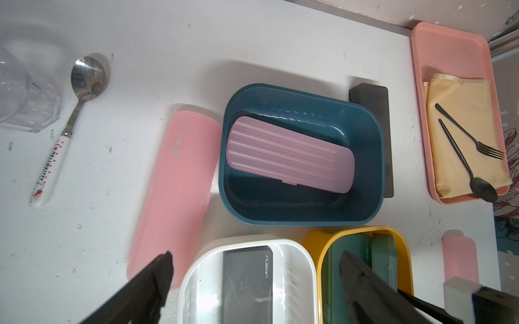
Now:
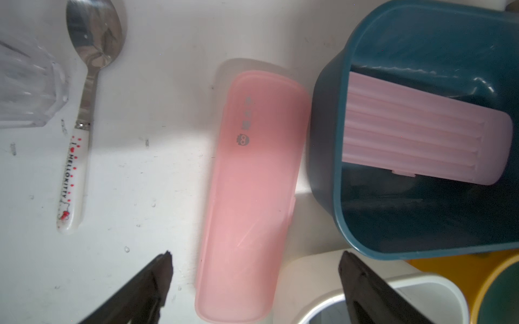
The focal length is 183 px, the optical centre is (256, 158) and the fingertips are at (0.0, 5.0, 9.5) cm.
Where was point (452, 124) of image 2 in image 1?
[315, 152]
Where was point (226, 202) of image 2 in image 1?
[159, 191]
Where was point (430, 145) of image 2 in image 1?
[302, 164]
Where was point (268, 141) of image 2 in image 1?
[193, 153]
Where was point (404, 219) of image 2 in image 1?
[287, 212]
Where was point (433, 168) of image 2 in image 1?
[305, 179]
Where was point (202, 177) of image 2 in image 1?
[146, 176]
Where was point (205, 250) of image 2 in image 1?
[140, 226]
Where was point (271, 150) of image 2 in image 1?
[195, 159]
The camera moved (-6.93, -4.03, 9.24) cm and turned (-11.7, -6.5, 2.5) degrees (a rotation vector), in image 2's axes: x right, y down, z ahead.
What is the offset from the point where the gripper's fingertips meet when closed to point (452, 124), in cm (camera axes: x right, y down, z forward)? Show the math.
In image 1: (315, 152)
Lens distortion: small
Corrected for the turn = (315, 152) rotated by (11.7, 6.5, -2.5) degrees = (340, 109)
Shift in x = 340 - 452 = -112 px
Pixels from centre = 340 - 256 = 84 px
Depth = (focal length * move right - pixels from centre * move ahead) / shift = (183 * (-6.93) - 84 * 9.24) / (-112) = (-1268.19 - 776.16) / (-112) = -2044.35 / (-112) = 18.3 cm
Right of the camera ~ 19.7 cm
Down from the camera ~ -3.2 cm
From the fingertips = (right, down, depth) - fingertips = (19.7, -3.2, 18.3) - (0.0, 5.0, 9.5) = (19.7, -8.2, 8.8) cm
Between the fingers? no
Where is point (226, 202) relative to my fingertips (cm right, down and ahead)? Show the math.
In image 1: (159, 191)
Lens distortion: small
Corrected for the turn = (159, 191) rotated by (11.7, 6.5, -2.5) degrees = (186, 156)
Shift in y = 156 - 202 = -46 px
Pixels from centre = 156 - 158 = -2 px
Depth = (focal length * move down - pixels from centre * move ahead) / shift = (183 * (-4.03) - (-2) * 9.24) / (-46) = (-737.49 - (-18.48)) / (-46) = -719.01 / (-46) = 15.6 cm
Right of the camera ~ -2.6 cm
Down from the camera ~ 3.5 cm
From the fingertips = (right, down, depth) - fingertips = (-2.6, 3.5, 15.6) - (0.0, 5.0, 9.5) = (-2.6, -1.5, 6.1) cm
Between the fingers? no
